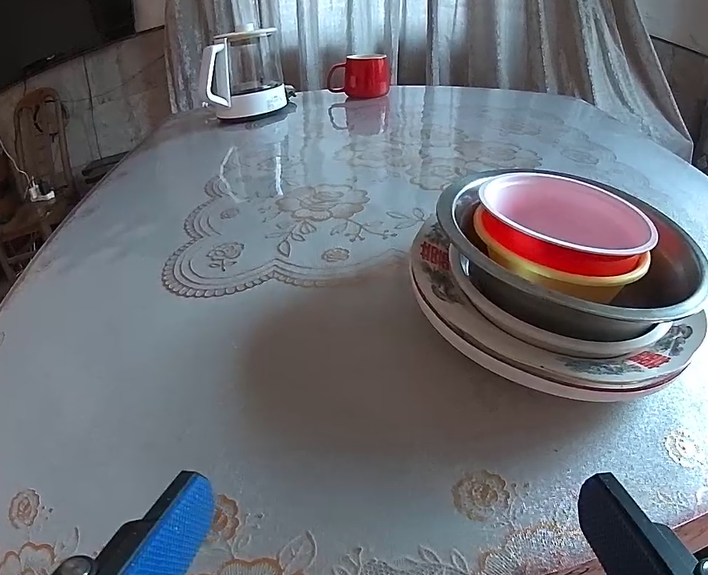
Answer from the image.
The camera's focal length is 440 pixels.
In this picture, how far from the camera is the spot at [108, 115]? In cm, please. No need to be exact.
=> Depth: 186cm.
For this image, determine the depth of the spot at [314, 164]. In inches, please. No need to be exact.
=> Approximately 20in.
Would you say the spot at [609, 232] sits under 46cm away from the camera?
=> Yes.
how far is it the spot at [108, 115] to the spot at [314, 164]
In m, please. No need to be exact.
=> Around 1.96m.
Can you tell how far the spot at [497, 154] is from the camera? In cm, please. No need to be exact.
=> Roughly 54cm from the viewpoint.
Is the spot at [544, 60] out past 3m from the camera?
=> No.
